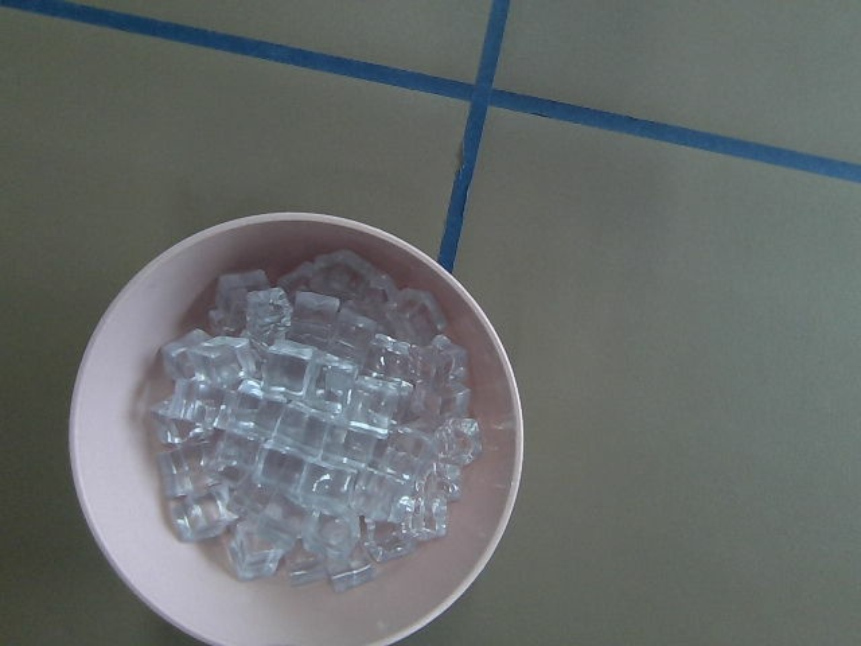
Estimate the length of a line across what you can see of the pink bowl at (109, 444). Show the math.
True size ≈ 20.2 cm
Edge pixels: (69, 429), (522, 429)
Apparent size = 522 − 69 = 453 px
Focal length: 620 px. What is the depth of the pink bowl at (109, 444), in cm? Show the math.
Depth = focal length × true size ÷ apparent size = 620 × 20.2 ÷ 453 = 27.6 cm
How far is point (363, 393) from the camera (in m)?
0.31
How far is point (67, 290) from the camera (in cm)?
37.1
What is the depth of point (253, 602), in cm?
31.5
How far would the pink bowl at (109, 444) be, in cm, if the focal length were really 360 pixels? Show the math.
Depth = focal length × true size ÷ apparent size = 360 × 20.2 ÷ 453 = 16.1 cm
